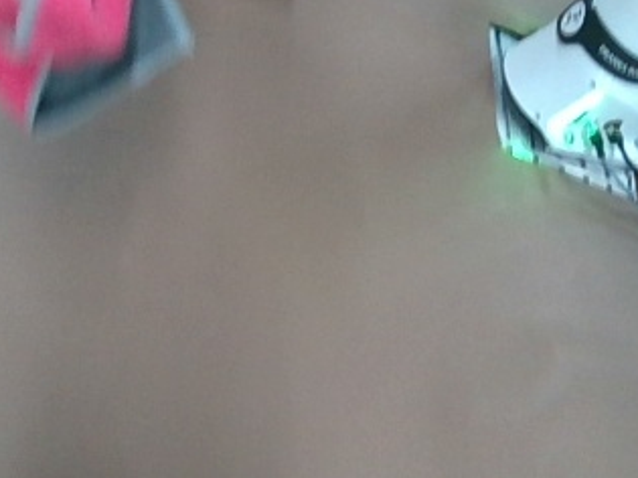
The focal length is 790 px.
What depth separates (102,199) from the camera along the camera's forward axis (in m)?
0.653

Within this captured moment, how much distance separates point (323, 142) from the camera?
0.801 m

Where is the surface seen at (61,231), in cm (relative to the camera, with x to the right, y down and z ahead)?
(-20.6, -0.6, 62.3)

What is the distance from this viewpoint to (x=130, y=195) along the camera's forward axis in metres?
0.668

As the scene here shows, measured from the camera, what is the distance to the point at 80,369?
58.2 centimetres

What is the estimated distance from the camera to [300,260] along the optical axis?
72.2 cm

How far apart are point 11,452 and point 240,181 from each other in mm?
311

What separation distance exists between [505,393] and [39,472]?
1.435ft

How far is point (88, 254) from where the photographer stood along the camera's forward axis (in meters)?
0.625

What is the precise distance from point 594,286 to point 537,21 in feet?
1.347

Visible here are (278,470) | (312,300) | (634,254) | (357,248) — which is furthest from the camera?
(634,254)

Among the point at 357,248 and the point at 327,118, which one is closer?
the point at 357,248

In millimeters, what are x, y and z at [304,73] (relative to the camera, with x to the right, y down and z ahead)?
(-16, -176, 832)

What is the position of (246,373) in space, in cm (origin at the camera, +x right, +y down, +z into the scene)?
(-6.0, 11.0, 64.6)

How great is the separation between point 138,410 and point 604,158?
70.2 cm

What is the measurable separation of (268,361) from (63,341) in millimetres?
168

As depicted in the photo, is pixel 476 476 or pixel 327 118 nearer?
pixel 476 476

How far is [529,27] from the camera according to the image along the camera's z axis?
1082 millimetres

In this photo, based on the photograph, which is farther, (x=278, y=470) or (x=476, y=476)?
(x=476, y=476)

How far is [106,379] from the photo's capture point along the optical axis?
58.9cm

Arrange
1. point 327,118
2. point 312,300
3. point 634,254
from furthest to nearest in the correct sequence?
point 634,254 → point 327,118 → point 312,300

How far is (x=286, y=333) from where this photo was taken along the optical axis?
0.681 metres

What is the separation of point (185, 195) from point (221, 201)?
0.035 meters
